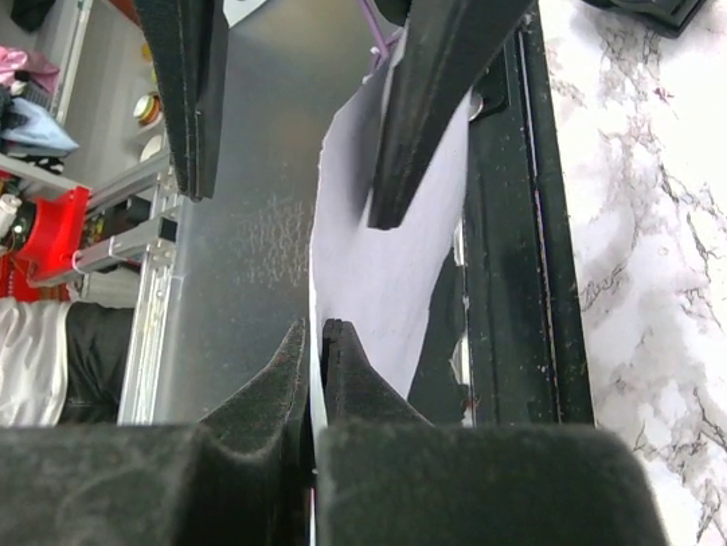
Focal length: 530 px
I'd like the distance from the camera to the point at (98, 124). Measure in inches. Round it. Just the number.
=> 78
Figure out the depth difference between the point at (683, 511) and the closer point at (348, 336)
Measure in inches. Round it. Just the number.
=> 7
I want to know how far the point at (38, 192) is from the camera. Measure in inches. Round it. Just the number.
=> 65
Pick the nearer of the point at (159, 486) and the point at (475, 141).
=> point at (159, 486)
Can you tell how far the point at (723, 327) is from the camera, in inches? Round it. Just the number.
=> 13
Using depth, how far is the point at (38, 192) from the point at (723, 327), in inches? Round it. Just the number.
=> 73
